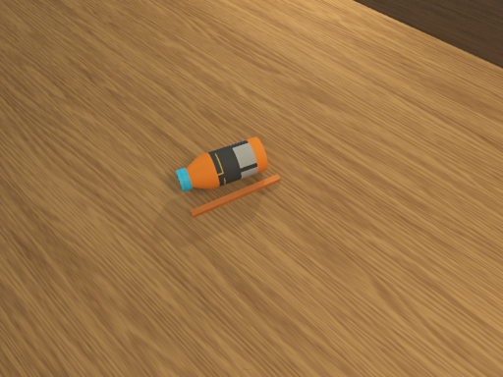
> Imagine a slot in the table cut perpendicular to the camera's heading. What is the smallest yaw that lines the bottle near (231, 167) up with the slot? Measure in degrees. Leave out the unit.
23
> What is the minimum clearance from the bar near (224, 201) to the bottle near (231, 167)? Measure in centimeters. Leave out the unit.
1
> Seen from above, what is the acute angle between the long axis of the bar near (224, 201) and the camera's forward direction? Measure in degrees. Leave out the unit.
63
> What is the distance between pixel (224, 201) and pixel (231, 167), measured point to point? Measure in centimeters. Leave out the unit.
5
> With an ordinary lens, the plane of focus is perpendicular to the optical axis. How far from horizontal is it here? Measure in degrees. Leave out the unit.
32
